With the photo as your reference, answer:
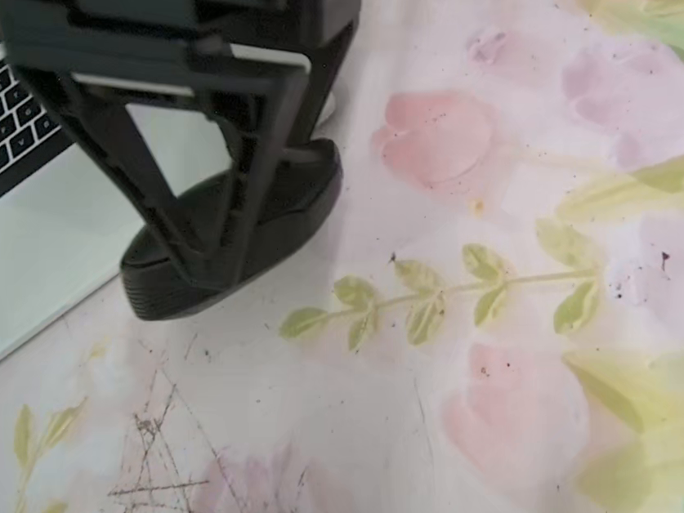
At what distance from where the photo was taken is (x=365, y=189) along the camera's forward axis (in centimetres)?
30.0

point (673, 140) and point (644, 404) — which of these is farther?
point (673, 140)

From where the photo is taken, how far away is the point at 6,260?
0.392m

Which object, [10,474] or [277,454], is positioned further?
[10,474]

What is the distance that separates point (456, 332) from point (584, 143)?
0.107 metres

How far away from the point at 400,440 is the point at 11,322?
9.43 inches

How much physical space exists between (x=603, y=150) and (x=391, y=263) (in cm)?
11.8

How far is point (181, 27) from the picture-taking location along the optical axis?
0.147 m

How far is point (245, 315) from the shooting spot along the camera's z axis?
312 mm

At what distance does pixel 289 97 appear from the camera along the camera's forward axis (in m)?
0.152

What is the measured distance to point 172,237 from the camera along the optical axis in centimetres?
19.7

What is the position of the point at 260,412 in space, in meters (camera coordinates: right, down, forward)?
(-0.035, 0.071, 0.291)

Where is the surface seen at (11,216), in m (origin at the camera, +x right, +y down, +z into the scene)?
(-0.188, -0.023, 0.402)

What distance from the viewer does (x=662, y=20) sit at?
0.809ft

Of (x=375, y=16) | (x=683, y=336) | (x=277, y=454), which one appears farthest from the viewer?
(x=375, y=16)

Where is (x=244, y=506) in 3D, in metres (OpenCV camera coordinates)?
(-0.040, 0.108, 0.281)

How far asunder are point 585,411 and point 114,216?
281mm

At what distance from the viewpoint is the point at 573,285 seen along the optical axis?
0.767ft

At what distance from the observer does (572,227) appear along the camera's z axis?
0.792 feet

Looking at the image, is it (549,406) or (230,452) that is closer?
(549,406)

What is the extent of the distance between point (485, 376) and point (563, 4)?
0.191m

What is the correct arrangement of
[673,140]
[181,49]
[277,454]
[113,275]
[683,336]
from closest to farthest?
[181,49], [683,336], [673,140], [277,454], [113,275]

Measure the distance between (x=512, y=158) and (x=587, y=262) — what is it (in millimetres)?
64
